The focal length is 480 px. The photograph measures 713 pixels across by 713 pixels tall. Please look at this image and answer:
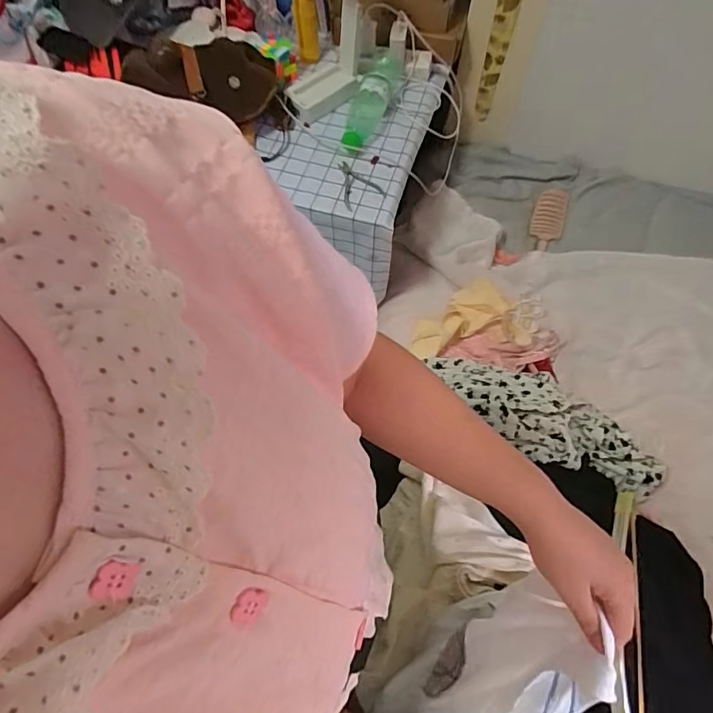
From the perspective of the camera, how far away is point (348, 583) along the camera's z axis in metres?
0.25

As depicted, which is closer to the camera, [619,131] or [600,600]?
[600,600]

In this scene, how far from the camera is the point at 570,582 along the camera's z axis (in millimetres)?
363

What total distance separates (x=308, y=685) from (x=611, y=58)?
1261 mm

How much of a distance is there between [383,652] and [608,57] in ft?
3.98

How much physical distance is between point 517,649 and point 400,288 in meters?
0.71

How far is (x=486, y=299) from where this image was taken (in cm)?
99.8

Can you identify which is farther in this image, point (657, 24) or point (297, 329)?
point (657, 24)

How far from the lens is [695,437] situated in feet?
2.95

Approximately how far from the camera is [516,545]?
0.69 meters

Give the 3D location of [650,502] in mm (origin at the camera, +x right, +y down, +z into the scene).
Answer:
(519, 258, 855)

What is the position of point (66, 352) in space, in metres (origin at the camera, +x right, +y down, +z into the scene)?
(-0.101, -0.001, 0.169)

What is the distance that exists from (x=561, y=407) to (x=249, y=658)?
0.76 metres

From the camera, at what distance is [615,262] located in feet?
3.43

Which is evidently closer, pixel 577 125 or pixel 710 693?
pixel 710 693

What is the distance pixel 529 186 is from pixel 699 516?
2.447ft

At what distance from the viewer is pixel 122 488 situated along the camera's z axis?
0.18 metres

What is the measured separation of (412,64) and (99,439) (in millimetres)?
983

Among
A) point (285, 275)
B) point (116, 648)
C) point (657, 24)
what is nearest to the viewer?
point (116, 648)

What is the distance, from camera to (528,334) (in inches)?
38.43

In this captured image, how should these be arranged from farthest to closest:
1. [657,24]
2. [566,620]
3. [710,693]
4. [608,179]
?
1. [608,179]
2. [657,24]
3. [710,693]
4. [566,620]

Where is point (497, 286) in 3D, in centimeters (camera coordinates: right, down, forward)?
(29.8, -14.8, 102.0)

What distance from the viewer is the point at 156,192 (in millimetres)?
193
